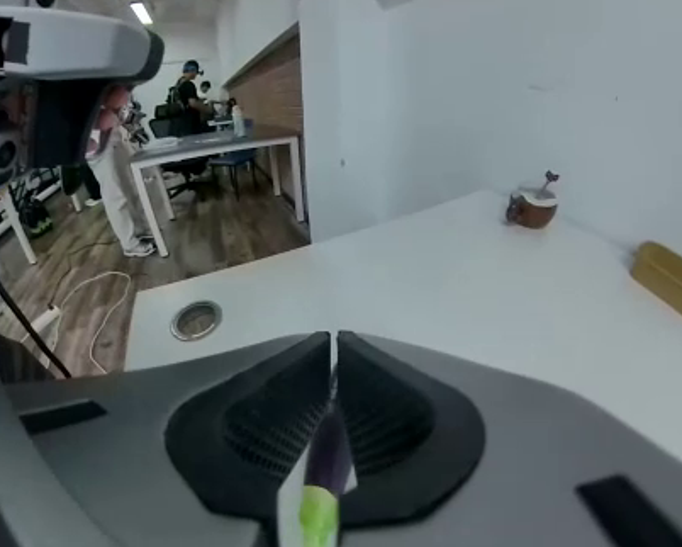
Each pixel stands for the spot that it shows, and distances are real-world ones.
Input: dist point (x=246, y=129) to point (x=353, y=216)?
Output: Approximately 158.7cm.
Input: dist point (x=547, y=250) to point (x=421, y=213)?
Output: Approximately 26.8cm.
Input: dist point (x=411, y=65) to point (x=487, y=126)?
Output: Approximately 37.4cm.
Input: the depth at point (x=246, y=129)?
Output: I'd estimate 195.3cm.
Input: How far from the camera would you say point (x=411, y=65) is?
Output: Its depth is about 67.5cm.
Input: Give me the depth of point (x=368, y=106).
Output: Approximately 85.3cm.
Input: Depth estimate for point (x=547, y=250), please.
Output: About 41.5cm.
